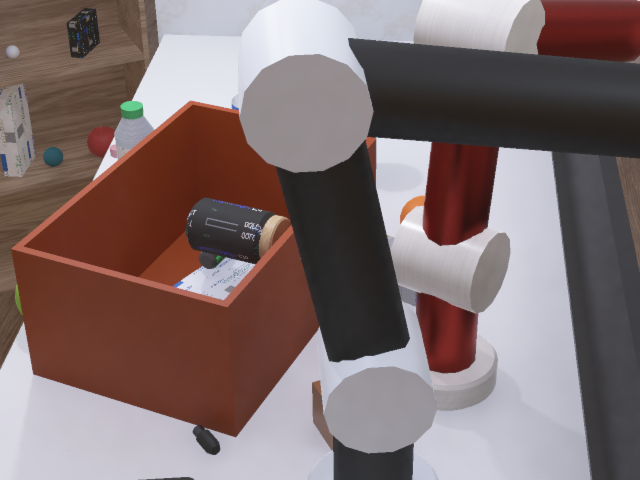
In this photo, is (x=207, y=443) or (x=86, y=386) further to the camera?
(x=86, y=386)

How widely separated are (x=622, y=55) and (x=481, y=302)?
294 millimetres

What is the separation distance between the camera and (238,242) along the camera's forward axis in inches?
55.26

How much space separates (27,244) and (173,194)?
0.307m

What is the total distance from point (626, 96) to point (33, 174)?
1.912 m

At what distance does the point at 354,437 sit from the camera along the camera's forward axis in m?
1.113

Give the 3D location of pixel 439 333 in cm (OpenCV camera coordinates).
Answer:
(12.7, 9.9, 133.2)

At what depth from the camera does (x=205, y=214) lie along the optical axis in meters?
1.422

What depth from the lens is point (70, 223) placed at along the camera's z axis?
1408mm

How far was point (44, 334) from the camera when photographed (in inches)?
54.25

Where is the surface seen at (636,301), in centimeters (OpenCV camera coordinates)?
(31.6, 6.1, 125.6)

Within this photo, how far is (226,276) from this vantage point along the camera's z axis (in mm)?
1463

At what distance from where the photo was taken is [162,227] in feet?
5.271

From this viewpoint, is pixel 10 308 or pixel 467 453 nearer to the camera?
pixel 467 453

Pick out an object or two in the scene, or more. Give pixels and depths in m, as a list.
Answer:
- plug (206, 440): 1.302 m

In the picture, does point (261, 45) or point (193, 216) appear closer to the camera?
point (261, 45)

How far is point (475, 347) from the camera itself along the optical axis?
136.5 centimetres

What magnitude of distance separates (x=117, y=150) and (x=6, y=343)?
102.2cm
